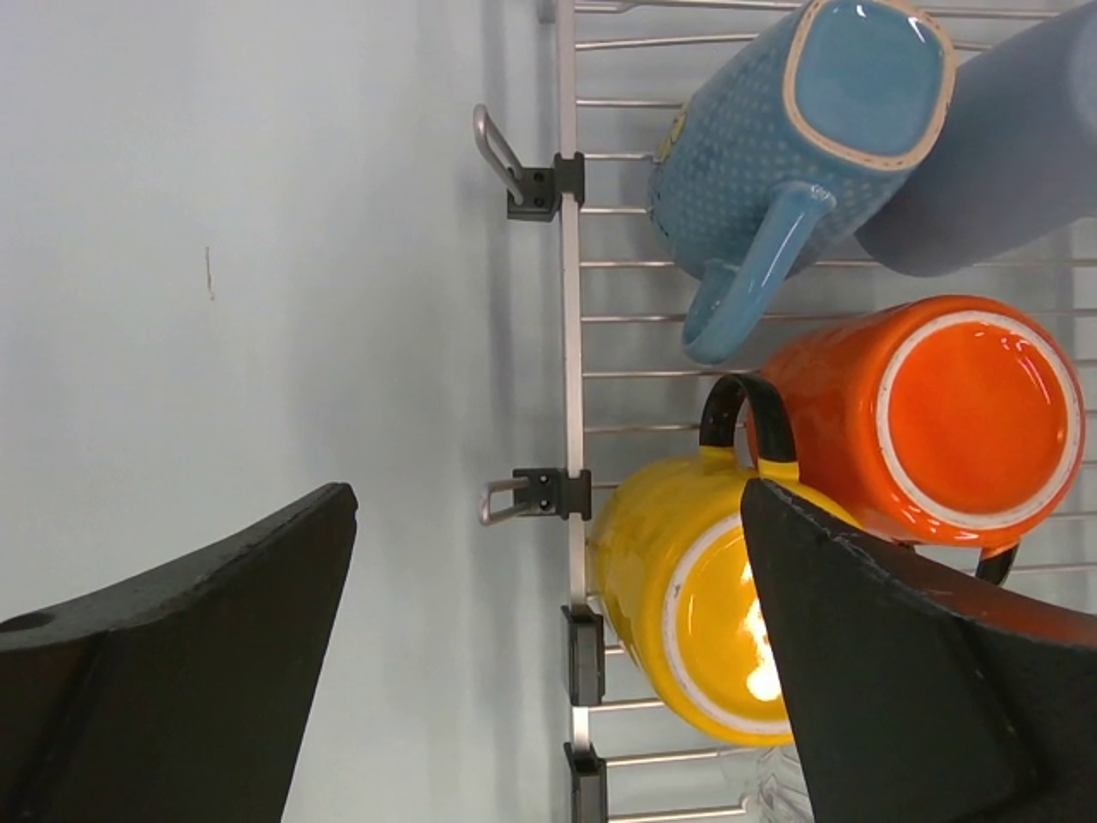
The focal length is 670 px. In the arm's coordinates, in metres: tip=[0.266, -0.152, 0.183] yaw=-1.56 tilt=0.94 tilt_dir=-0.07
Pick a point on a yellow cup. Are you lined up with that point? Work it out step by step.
Yellow cup: at (669, 547)
Spot straight below the gripper: (518, 479)
Offset right in the picture ≈ 0.041 m
Offset up in the picture ≈ -0.018 m
Picture right, in the arm's axes = (cos(yaw), sin(yaw)) = (cos(-1.56), sin(-1.56)) = (0.011, -1.000)
Picture up, in the arm's axes = (-sin(yaw), cos(yaw)) = (1.000, 0.011)
Move = offset right · picture right + offset up · picture up = 0.041 · (0.011, -1.000) + (-0.018) · (1.000, 0.011) = (-0.018, -0.041) m
Goal = tip + move = (0.266, -0.152) + (-0.018, -0.041) = (0.248, -0.193) m
Length of the move = √((-0.018)² + (-0.041)²) = 0.045 m
Lined up (within 0.02 m)? 0.045 ≥ 0.02, so no
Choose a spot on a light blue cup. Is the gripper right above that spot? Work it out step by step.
Light blue cup: at (806, 132)
Spot straight below the gripper: (518, 479)
Offset right in the picture ≈ 0.077 m
Offset up in the picture ≈ 0.099 m
Picture right, in the arm's axes = (cos(yaw), sin(yaw)) = (cos(-1.56), sin(-1.56)) = (0.011, -1.000)
Picture up, in the arm's axes = (-sin(yaw), cos(yaw)) = (1.000, 0.011)
Move = offset right · picture right + offset up · picture up = 0.077 · (0.011, -1.000) + 0.099 · (1.000, 0.011) = (0.100, -0.076) m
Goal = tip + move = (0.266, -0.152) + (0.100, -0.076) = (0.366, -0.228) m
Length of the move = √(0.100² + (-0.076)²) = 0.126 m
Lined up (within 0.02 m)? 0.126 ≥ 0.02, so no
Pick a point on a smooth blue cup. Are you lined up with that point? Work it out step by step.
Smooth blue cup: at (1007, 175)
Spot straight below the gripper: (518, 479)
Offset right in the picture ≈ 0.162 m
Offset up in the picture ≈ 0.101 m
Picture right, in the arm's axes = (cos(yaw), sin(yaw)) = (cos(-1.56), sin(-1.56)) = (0.011, -1.000)
Picture up, in the arm's axes = (-sin(yaw), cos(yaw)) = (1.000, 0.011)
Move = offset right · picture right + offset up · picture up = 0.162 · (0.011, -1.000) + 0.101 · (1.000, 0.011) = (0.103, -0.161) m
Goal = tip + move = (0.266, -0.152) + (0.103, -0.161) = (0.369, -0.313) m
Length of the move = √(0.103² + (-0.161)²) = 0.191 m
Lined up (within 0.02 m)? 0.191 ≥ 0.02, so no
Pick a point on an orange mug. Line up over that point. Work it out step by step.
Orange mug: at (938, 415)
Spot straight below the gripper: (518, 479)
Offset right in the picture ≈ 0.130 m
Offset up in the picture ≈ 0.021 m
Picture right, in the arm's axes = (cos(yaw), sin(yaw)) = (cos(-1.56), sin(-1.56)) = (0.011, -1.000)
Picture up, in the arm's axes = (-sin(yaw), cos(yaw)) = (1.000, 0.011)
Move = offset right · picture right + offset up · picture up = 0.130 · (0.011, -1.000) + 0.021 · (1.000, 0.011) = (0.022, -0.130) m
Goal = tip + move = (0.266, -0.152) + (0.022, -0.130) = (0.288, -0.282) m
Length of the move = √(0.022² + (-0.130)²) = 0.132 m
Lined up to begin with (within 0.02 m)? 0.132 ≥ 0.02, so no
